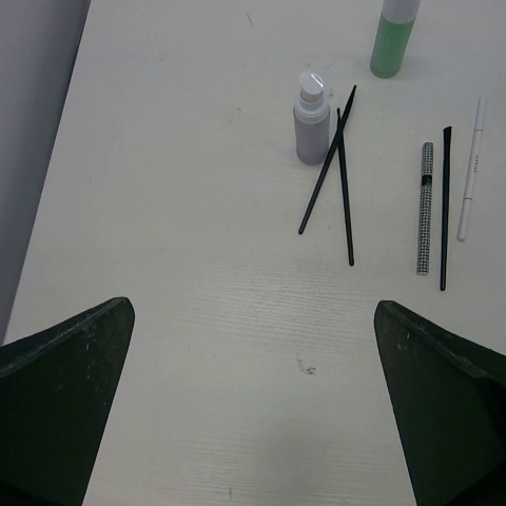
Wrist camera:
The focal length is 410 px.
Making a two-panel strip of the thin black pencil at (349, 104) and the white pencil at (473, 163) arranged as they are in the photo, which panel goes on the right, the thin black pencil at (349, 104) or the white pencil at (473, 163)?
the white pencil
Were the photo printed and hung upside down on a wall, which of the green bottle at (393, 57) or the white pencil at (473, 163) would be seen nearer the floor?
the green bottle
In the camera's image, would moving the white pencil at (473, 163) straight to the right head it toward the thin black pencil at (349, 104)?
no
